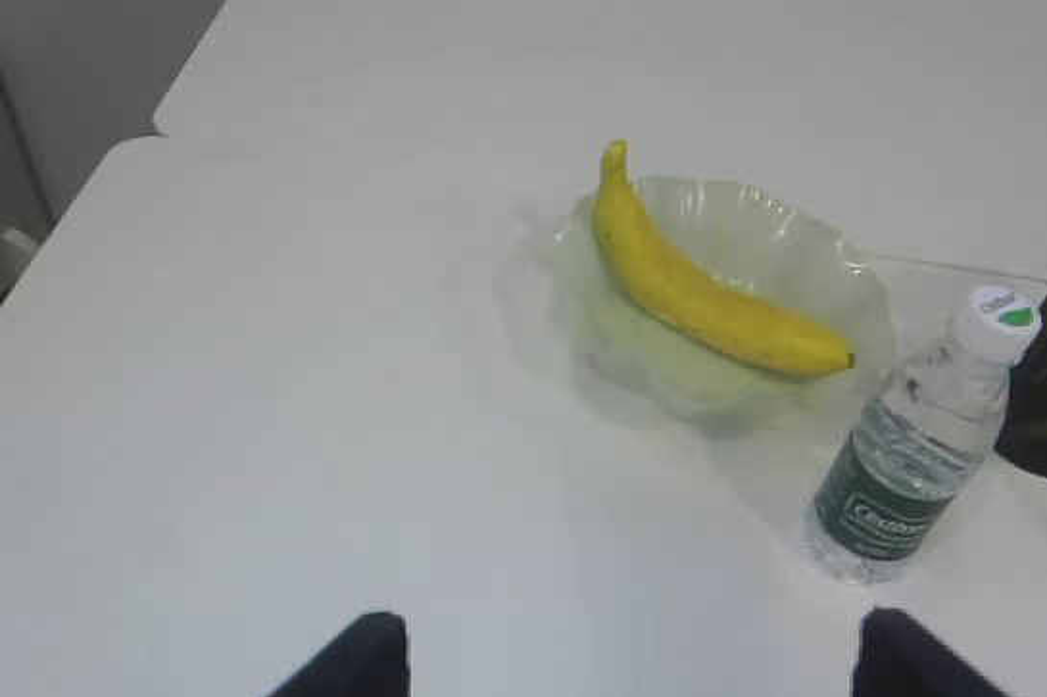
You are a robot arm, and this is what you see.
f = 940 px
### If you scanned the image starting at its right edge, which would you reach last, the banana at (754, 331) or the bottle at (925, 432)?
[1] the bottle
[2] the banana
2

### If this image were projected onto a thin screen and watched from in front of the screen, would the banana at (754, 331) appear to the left or right of the bottle at (925, 432)?
[1] right
[2] left
2

### Turn the image a quarter turn counterclockwise. Which of the bottle at (925, 432) or the white cap at (996, 325) would then be further right?
[1] the bottle
[2] the white cap
1

### If the robot must leave behind whichever item appears nearer the top of the photo, which of the white cap at (996, 325) or the bottle at (925, 432) does it take?
[1] the bottle
[2] the white cap
1

### Pulled directly away from the camera, would the banana at (754, 331) lead the way ahead of the white cap at (996, 325)?
[1] yes
[2] no
1

